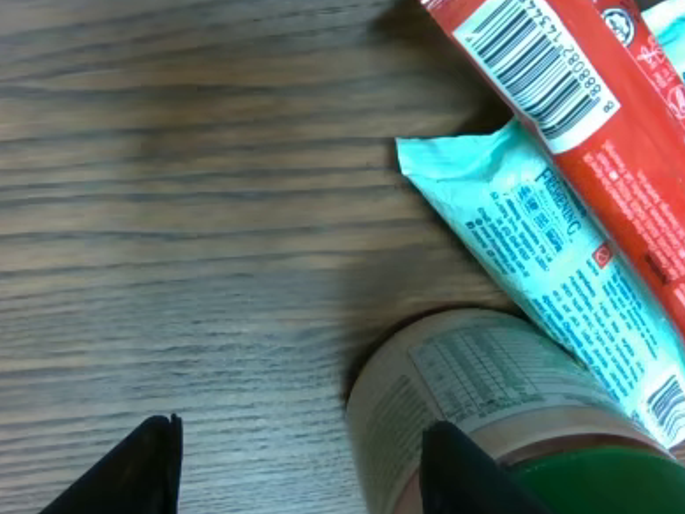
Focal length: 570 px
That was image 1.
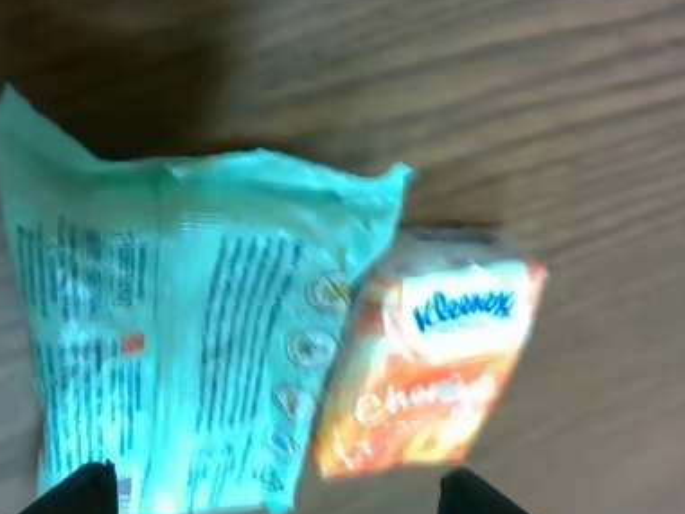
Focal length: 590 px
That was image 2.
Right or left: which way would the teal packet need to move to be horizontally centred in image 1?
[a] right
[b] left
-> b
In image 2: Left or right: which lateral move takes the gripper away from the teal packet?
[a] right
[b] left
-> a
